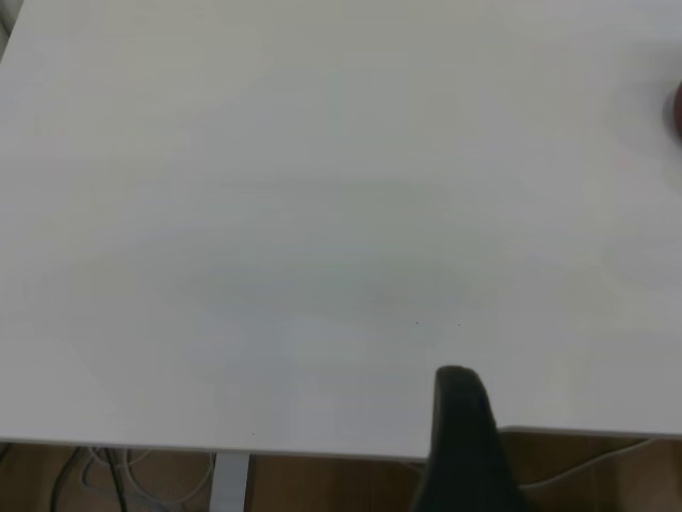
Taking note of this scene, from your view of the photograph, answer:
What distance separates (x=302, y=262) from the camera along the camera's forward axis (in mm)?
511

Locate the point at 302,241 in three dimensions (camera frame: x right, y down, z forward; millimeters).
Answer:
(-37, -18, 519)

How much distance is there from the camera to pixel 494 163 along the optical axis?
54.9 cm

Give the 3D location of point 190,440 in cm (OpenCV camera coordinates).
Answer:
(-10.9, 12.2, 45.4)

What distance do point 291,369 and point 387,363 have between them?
2.75 inches

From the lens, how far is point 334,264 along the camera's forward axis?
51.0cm

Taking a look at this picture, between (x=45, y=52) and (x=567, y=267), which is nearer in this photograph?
(x=567, y=267)

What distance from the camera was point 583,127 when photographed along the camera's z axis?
1.851 feet

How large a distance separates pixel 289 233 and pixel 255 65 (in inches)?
6.98

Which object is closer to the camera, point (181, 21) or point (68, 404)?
point (68, 404)

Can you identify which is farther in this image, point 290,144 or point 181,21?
point 181,21

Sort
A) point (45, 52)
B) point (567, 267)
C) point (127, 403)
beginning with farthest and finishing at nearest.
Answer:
point (45, 52), point (567, 267), point (127, 403)

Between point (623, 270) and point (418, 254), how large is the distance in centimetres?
15.7

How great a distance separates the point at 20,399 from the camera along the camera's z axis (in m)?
0.467

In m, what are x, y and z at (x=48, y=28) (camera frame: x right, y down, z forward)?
(-0.282, -0.222, 0.620)

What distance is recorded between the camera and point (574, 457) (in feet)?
4.168

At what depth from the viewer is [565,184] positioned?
1.769ft

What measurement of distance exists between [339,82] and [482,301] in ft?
0.787

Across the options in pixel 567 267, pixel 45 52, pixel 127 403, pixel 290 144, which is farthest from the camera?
pixel 45 52

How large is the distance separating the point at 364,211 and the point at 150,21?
28.8 centimetres

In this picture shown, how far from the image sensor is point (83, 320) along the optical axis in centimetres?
49.2

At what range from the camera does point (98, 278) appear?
0.506 meters

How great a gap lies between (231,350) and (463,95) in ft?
0.987
